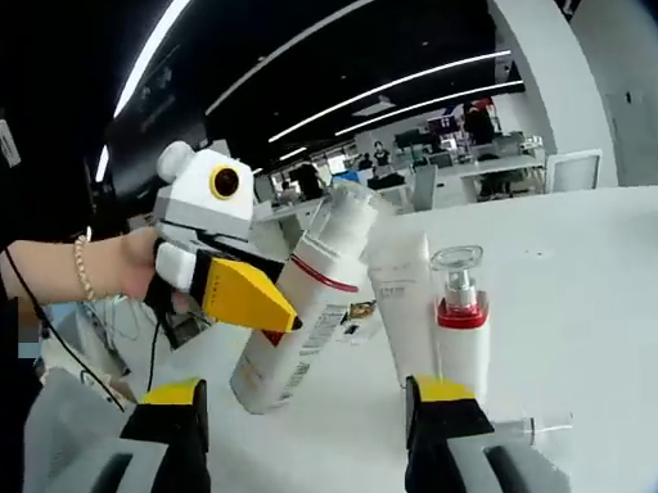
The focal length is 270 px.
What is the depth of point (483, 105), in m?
4.461
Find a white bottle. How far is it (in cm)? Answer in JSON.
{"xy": [325, 272], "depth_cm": 10.6}
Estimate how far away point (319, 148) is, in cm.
557.8
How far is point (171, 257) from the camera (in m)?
0.137
